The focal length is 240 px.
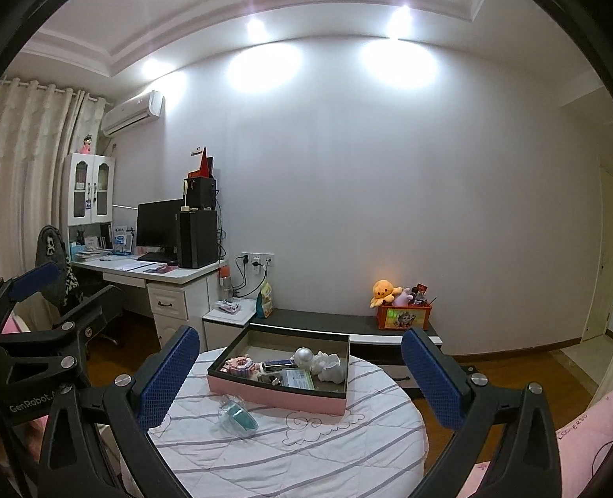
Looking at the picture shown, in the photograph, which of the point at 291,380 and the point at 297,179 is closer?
the point at 291,380

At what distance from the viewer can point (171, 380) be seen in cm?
7.2

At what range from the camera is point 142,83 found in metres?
1.616

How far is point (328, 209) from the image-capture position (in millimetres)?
1506

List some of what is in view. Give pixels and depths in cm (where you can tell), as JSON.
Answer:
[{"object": "clear teal container", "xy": [237, 418]}, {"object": "white figurine", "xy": [328, 366], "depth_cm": 45.9}, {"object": "striped white cloth", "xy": [303, 451], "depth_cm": 27.5}, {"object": "silver ball", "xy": [303, 355], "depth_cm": 46.3}, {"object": "pink-sided tray", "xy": [275, 395], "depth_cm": 37.5}, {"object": "red toy box", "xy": [403, 314], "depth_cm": 129.2}]

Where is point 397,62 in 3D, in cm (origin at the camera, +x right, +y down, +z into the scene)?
(68.1, -138.3, 129.9)

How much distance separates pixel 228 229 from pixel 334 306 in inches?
35.34

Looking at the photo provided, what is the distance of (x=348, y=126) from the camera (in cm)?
142.6

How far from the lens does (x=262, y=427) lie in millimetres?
323

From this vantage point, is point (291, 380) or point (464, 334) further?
point (464, 334)

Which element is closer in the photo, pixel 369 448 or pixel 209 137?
pixel 369 448

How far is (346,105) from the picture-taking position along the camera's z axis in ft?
4.625

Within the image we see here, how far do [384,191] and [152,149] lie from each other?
1.923 metres

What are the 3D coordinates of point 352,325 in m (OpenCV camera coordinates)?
(0.283, 0.460, 1.401)

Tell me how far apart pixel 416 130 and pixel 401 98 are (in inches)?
10.23

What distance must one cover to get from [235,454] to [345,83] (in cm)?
188.8

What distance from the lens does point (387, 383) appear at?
1.458 feet

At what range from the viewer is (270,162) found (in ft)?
5.040
